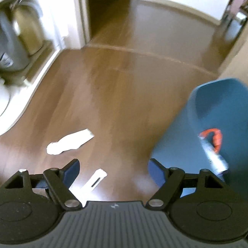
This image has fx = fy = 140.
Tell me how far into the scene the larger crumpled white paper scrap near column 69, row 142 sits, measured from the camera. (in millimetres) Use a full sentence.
The z-distance from the camera to the larger crumpled white paper scrap near column 69, row 142 is 435 millimetres.
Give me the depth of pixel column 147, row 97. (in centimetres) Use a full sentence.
From where the picture was taken, pixel column 147, row 97 is about 52.4 centimetres away.
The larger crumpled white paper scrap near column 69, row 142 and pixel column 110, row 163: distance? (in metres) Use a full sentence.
The 3D distance between the larger crumpled white paper scrap near column 69, row 142 and pixel column 110, row 163 comes to 0.146 metres.
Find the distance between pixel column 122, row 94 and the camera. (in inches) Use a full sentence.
Measured from the camera, pixel column 122, row 94 is 20.7 inches away.
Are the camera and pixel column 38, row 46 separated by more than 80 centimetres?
no
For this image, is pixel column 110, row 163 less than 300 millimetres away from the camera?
no
